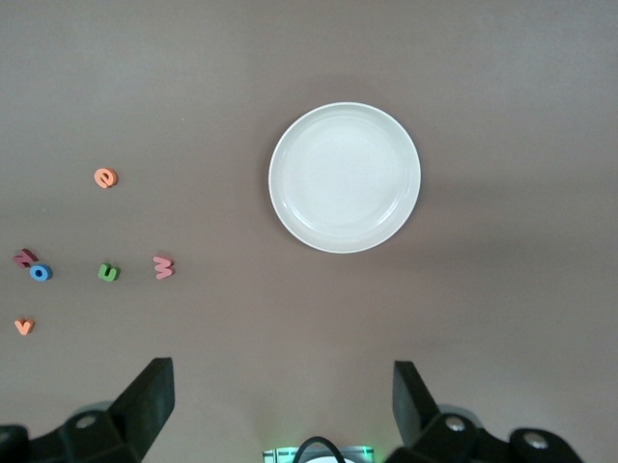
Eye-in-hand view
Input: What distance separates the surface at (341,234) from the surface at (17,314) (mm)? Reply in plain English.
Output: Close to 513 millimetres.
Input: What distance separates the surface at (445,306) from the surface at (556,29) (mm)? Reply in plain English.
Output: Close to 393 millimetres.
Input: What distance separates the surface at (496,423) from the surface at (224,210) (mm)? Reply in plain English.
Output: Close to 586 millimetres.
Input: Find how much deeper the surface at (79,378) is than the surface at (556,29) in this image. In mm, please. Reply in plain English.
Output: About 155 millimetres.
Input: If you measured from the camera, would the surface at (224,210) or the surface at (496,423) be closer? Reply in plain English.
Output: The surface at (224,210) is closer to the camera.
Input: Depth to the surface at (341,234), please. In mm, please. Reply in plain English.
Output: About 527 millimetres.
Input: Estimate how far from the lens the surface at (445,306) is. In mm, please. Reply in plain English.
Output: Depth: 572 millimetres.
